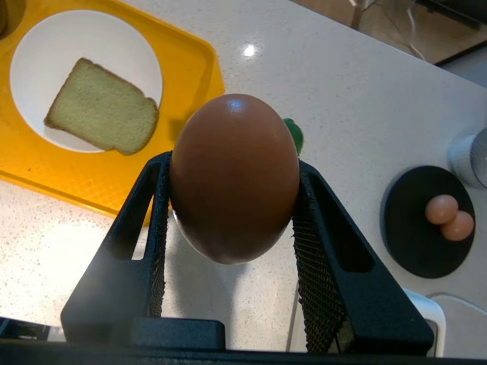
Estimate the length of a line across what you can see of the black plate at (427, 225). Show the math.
Actual size ≈ 20.4 cm
Endpoints: (426, 277), (430, 166)
Apparent size = √((430 − 426)² + (277 − 166)²) = 111 px
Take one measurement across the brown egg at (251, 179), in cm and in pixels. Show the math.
Actual size ≈ 4.3 cm
Endpoints: (170, 179), (299, 179)
Apparent size = 299 − 170 = 129 px
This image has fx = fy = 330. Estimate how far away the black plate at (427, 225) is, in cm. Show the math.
Depth = focal length × actual size ÷ apparent size = 330 × 20.4 ÷ 111 = 60.6 cm
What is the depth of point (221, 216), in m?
0.10
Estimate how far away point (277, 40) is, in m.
0.54
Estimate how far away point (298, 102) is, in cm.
54.6
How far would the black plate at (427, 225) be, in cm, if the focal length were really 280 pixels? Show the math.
Depth = focal length × actual size ÷ apparent size = 280 × 20.4 ÷ 111 = 51.5 cm
